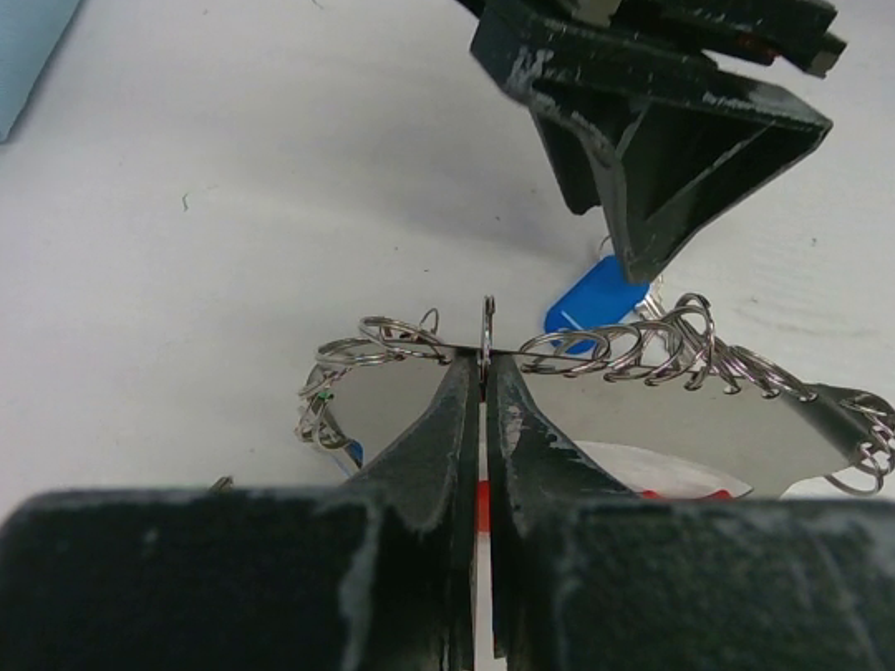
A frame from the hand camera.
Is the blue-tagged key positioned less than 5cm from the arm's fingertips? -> nope
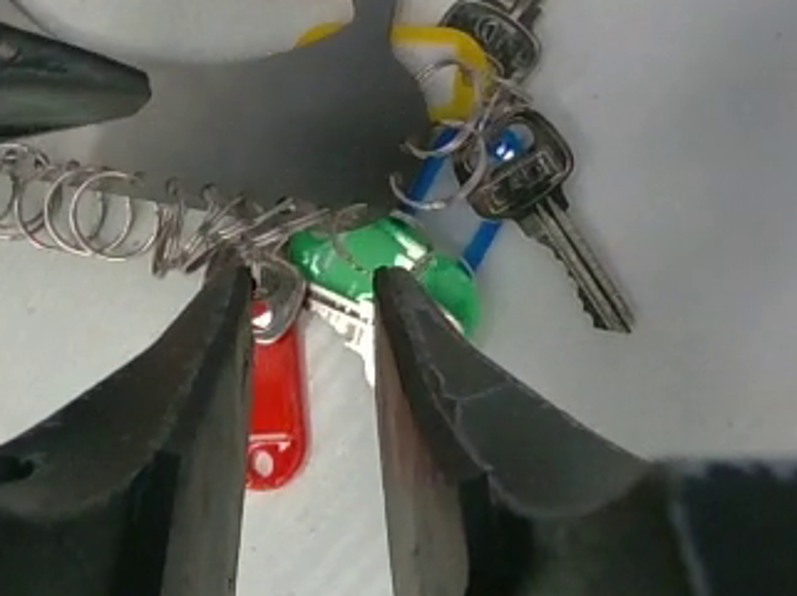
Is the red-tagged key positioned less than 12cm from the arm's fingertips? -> yep
